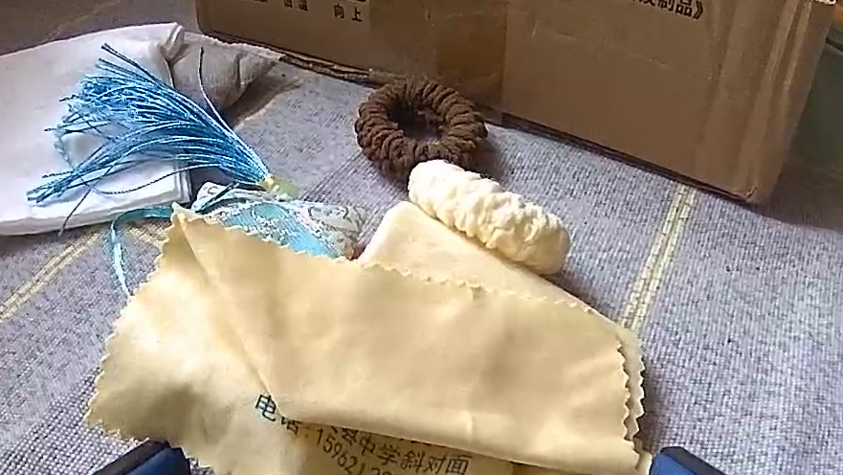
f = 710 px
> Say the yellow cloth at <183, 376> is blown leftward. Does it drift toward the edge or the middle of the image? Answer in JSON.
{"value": "the edge"}
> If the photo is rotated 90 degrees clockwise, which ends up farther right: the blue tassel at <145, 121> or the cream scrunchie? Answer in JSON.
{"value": "the blue tassel"}
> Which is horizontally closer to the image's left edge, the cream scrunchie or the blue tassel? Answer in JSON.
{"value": "the blue tassel"}
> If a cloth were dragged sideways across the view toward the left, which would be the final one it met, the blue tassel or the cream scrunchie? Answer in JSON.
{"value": "the blue tassel"}
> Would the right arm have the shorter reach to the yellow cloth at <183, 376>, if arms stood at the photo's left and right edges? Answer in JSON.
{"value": "no"}
